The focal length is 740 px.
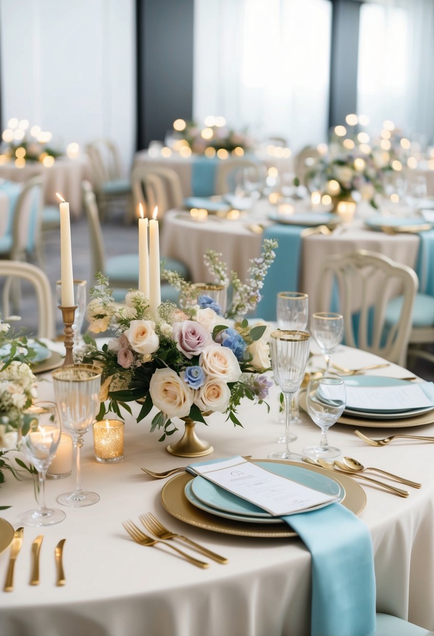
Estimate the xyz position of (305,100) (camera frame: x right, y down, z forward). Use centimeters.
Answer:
(170, -416, 1412)

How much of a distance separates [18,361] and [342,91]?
14072mm

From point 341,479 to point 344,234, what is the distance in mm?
2834

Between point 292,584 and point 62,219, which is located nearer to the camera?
point 292,584

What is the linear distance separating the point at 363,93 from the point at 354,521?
14.9 m

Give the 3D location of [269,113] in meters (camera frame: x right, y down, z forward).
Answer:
(0.97, -3.77, 13.63)

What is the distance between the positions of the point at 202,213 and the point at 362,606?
3567mm

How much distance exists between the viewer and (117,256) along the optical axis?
787 centimetres

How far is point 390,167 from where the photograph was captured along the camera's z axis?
4836 mm

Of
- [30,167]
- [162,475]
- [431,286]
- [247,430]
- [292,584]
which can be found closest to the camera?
[292,584]

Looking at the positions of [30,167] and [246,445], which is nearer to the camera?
[246,445]

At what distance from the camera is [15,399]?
1131 mm

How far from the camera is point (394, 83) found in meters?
15.4

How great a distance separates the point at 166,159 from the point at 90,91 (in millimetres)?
3314

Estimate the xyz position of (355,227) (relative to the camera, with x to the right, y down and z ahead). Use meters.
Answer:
(0.79, -0.52, 4.23)

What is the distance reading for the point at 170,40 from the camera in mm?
11359

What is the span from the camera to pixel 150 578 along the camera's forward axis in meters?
1.04

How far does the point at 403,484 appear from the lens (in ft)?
4.41

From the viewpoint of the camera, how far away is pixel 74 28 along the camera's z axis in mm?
10703

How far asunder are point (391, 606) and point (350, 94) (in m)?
14.3

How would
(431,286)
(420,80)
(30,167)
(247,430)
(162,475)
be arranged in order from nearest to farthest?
(162,475) < (247,430) < (431,286) < (30,167) < (420,80)

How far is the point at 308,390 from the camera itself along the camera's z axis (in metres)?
1.42

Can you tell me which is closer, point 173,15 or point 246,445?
point 246,445
